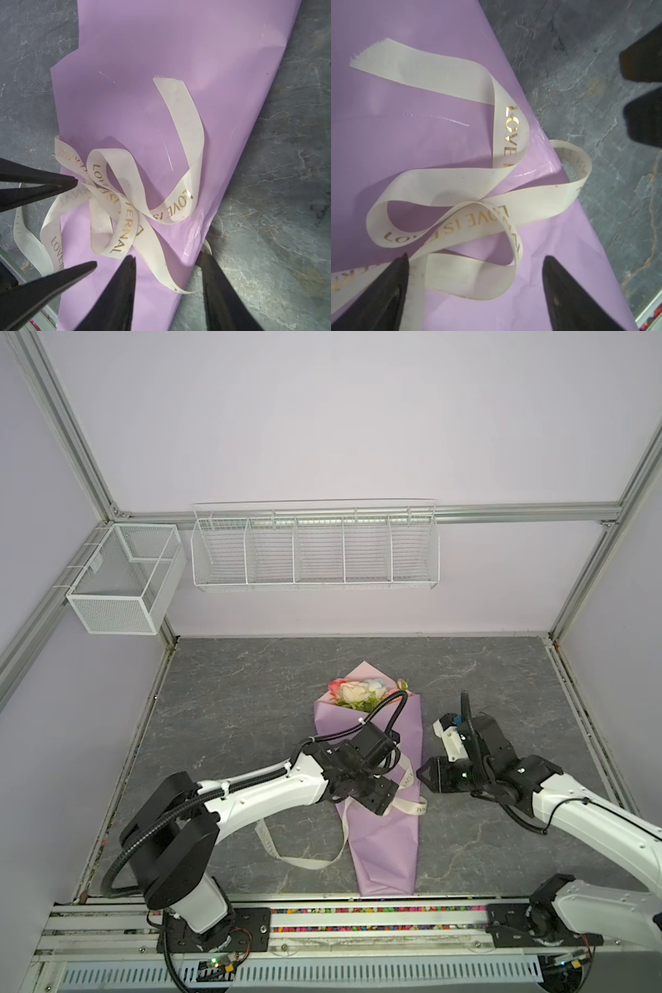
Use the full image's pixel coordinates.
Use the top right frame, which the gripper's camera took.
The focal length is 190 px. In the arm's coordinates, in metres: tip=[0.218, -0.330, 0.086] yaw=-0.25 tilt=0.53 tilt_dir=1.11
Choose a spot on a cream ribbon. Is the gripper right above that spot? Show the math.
Cream ribbon: pixel (446, 174)
Where the gripper would land: (463, 245)
Gap right in the image ≈ -0.011 m
Gap up in the image ≈ 0.045 m
Image right, in the arm's axes = (cos(yaw), sin(yaw)) = (cos(-0.25), sin(-0.25)) = (0.969, -0.247)
Image up, in the arm's axes = (-sin(yaw), cos(yaw)) = (0.247, 0.969)
Move = gap right × image right + gap up × image up = -0.011 × (0.969, -0.247) + 0.045 × (0.247, 0.969) = (0.000, 0.046) m
Target = tip + move = (0.218, -0.330) + (0.000, 0.046) = (0.218, -0.284) m
Distance to move = √(0.000² + 0.046²) = 0.046 m
Lined up (within 0.02 m)? 0.046 ≥ 0.02, so no
